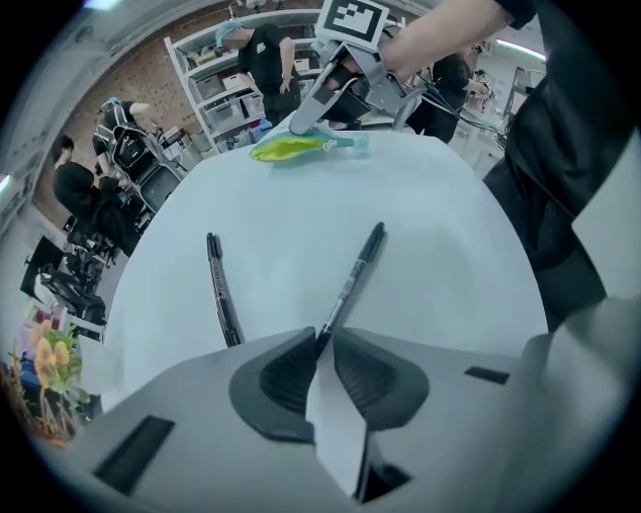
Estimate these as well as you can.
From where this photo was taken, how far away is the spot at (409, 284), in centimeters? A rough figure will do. Approximately 12 cm
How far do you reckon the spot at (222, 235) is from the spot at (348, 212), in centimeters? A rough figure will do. Approximately 17 cm
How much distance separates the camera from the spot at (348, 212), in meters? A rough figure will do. Approximately 0.17 m
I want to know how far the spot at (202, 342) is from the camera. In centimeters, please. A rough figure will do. Approximately 12 cm
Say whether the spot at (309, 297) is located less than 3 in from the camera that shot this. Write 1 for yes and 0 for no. 0
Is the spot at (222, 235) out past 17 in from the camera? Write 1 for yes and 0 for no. 0
